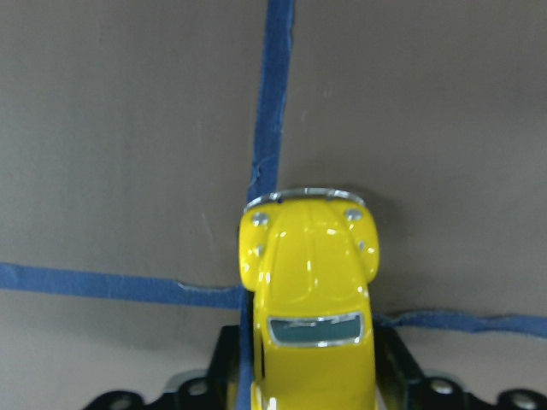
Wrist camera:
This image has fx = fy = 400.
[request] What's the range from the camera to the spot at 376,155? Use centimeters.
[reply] Estimated at 15.0 cm.
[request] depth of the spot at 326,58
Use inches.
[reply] Roughly 5.7 in.
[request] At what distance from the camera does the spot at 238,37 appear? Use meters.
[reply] Close to 0.143 m.
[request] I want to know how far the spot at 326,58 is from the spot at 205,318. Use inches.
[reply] My estimate is 4.3 in.
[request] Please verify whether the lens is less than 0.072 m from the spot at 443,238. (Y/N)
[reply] N
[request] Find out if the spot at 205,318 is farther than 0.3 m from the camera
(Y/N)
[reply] N
